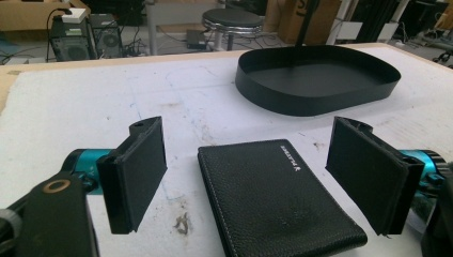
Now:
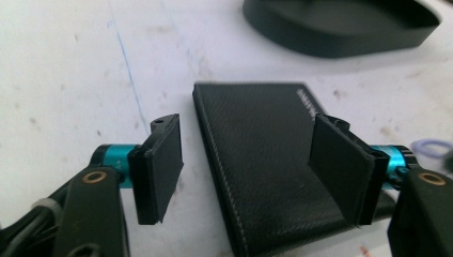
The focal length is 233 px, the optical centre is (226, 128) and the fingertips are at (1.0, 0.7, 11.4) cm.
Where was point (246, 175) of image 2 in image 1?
[240, 217]
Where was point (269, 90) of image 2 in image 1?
[257, 149]
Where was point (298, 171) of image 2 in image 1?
[281, 212]
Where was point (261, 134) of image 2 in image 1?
[251, 184]
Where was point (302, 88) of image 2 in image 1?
[285, 143]
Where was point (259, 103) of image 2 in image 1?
[249, 160]
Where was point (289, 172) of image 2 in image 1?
[274, 213]
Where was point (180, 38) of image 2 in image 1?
[186, 110]
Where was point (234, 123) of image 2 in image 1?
[230, 177]
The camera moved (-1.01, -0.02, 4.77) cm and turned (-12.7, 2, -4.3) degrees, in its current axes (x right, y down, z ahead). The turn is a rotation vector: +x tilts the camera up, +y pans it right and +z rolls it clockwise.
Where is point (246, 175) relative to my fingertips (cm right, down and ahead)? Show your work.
In image 1: (240, 217)
Lens distortion: small
Without the rotation = (240, 217) rotated by (12.7, -2, 4.3) degrees = (227, 162)
Shift in x = 227 − 246 = -19 px
Pixels from centre = 227 − 226 = 1 px
Depth = (focal length × move right − pixels from centre × move ahead) ÷ shift = (233 × (-1.01) − 1 × 4.77) ÷ (-19) = (-235.33 − 4.77) ÷ (-19) = -240.1 ÷ (-19) = 12.6 cm
Right of the camera = (x − centre x) × depth ÷ focal length = (246 − 226) × 12.6 ÷ 233 = 1.1 cm
Down from the camera = (y − centre y) × depth ÷ focal length = (175 − 128) × 12.6 ÷ 233 = 2.5 cm
From the fingertips = (right, down, depth) − fingertips = (1.1, 2.5, 12.6) − (1.0, 0.7, 11.4) = (0.1, 1.8, 1.2) cm
Between the fingers? no
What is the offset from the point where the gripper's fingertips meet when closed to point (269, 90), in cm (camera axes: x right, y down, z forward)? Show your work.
In image 1: (257, 149)
Lens distortion: small
Without the rotation = (257, 149) rotated by (12.7, -2, 4.3) degrees = (249, 99)
Shift in x = 249 − 269 = -20 px
Pixels from centre = 249 − 226 = 23 px
Depth = (focal length × move right − pixels from centre × move ahead) ÷ shift = (233 × (-1.01) − 23 × 4.77) ÷ (-20) = (-235.33 − 109.71) ÷ (-20) = -345.04 ÷ (-20) = 17.3 cm
Right of the camera = (x − centre x) × depth ÷ focal length = (269 − 226) × 17.3 ÷ 233 = 3.2 cm
Down from the camera = (y − centre y) × depth ÷ focal length = (90 − 128) × 17.3 ÷ 233 = -2.8 cm
From the fingertips = (right, down, depth) − fingertips = (3.2, -2.8, 17.3) − (1.0, 0.7, 11.4) = (2.2, -3.5, 5.9) cm
Between the fingers? no
